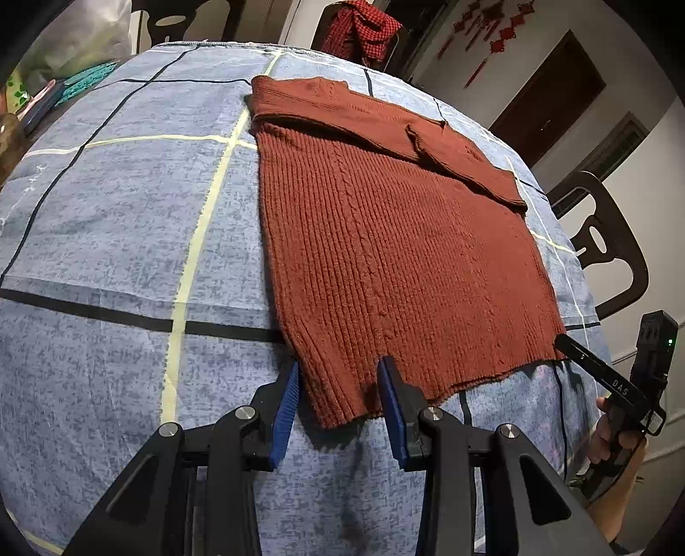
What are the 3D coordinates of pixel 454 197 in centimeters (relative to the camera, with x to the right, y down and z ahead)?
(12.1, -9.9, 24.0)

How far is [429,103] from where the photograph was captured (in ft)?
1.294

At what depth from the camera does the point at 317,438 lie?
0.113m

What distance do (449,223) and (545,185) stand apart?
2905mm

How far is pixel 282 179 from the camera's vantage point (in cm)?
16.6

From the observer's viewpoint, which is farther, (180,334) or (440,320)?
(440,320)

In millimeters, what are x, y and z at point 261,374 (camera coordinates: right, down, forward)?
(-36, 39, 117)

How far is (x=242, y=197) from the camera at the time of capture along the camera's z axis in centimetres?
15.5

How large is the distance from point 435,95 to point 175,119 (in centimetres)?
307.5

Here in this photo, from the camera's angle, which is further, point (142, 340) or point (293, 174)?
point (293, 174)

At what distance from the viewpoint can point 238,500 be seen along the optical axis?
0.135 ft

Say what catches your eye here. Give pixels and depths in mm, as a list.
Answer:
- rust-brown knitted sweater (385, 240): 173 mm

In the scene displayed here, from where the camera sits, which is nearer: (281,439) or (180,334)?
(281,439)

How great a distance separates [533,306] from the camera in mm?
212

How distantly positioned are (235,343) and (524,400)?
0.722 feet

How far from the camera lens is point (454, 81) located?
6.036ft

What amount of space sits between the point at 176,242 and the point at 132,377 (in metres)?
0.077

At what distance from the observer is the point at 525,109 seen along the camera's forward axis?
56.82 inches
